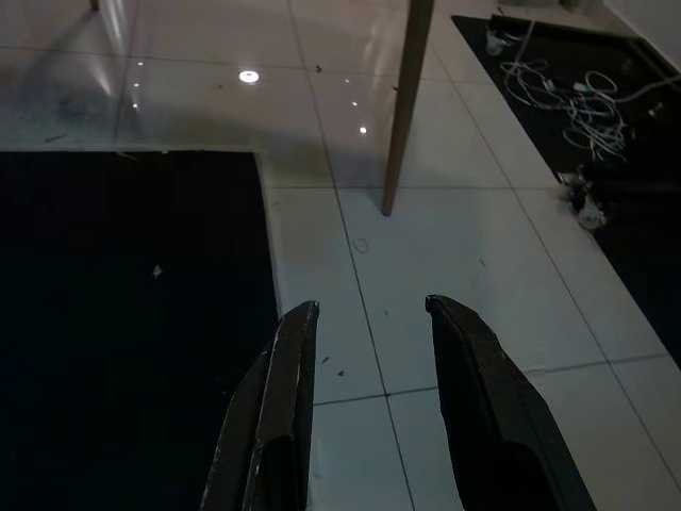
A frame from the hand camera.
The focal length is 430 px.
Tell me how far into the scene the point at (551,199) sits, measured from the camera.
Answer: 1.31 m
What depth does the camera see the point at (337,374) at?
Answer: 0.86 m
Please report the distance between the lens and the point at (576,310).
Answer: 1.07 m
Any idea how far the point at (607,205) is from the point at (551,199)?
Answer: 0.15 m
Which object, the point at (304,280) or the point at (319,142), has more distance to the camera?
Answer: the point at (319,142)
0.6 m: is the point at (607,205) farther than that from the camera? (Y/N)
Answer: Y
